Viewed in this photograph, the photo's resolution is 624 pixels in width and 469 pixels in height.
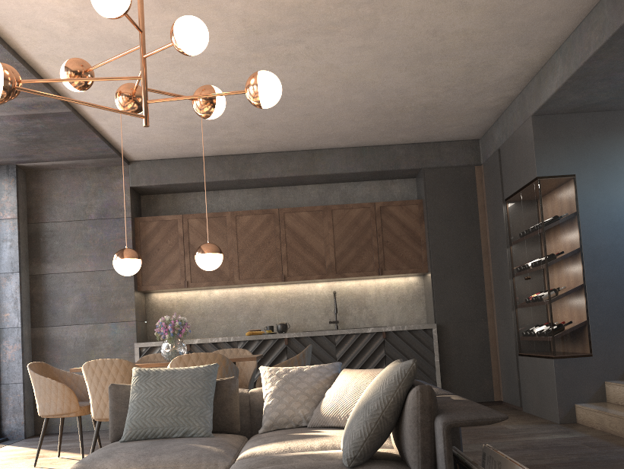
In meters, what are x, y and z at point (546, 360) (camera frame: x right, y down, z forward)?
(2.12, 1.14, 6.02)

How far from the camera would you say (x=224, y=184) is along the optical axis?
316 inches

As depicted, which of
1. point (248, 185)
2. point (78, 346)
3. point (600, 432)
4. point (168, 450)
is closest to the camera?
point (168, 450)

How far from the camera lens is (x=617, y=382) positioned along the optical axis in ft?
18.5

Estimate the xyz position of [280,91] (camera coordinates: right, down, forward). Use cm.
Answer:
(-16, -73, 351)

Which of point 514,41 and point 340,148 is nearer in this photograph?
point 514,41

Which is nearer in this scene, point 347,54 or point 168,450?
point 168,450

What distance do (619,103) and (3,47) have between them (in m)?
4.98

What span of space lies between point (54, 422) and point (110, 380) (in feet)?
10.5

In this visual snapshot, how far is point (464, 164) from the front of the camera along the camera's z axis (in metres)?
7.87

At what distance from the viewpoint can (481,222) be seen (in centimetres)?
775

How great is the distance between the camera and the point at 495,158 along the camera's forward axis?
23.8ft

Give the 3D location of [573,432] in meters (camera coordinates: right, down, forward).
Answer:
(2.09, 1.58, 5.27)

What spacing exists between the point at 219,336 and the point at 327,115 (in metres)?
3.01

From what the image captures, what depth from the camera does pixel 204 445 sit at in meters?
3.43

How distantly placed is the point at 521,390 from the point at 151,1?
5022 millimetres

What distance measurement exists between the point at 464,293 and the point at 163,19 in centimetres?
459

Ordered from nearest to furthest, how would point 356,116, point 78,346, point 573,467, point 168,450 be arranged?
point 168,450
point 573,467
point 356,116
point 78,346

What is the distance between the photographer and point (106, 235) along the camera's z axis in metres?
7.73

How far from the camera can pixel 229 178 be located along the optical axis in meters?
7.83

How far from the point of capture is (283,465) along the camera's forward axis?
2.67m

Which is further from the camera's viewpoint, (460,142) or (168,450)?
(460,142)

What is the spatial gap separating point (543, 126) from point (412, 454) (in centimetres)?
443
